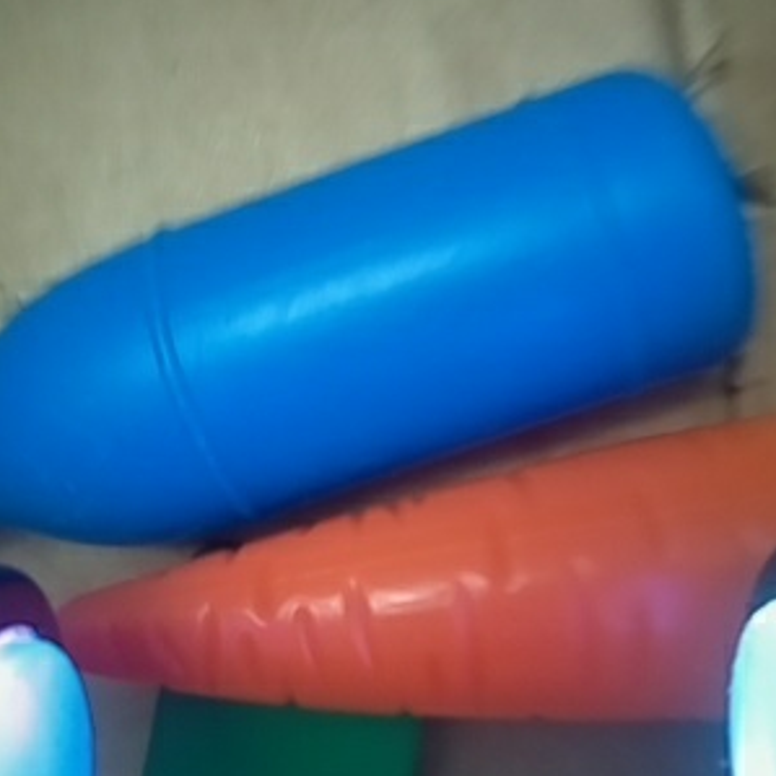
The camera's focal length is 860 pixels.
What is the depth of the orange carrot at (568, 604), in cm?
8.0
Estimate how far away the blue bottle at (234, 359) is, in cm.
8.7
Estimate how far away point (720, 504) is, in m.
0.079
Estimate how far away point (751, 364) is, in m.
0.107
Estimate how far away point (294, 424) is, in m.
0.083
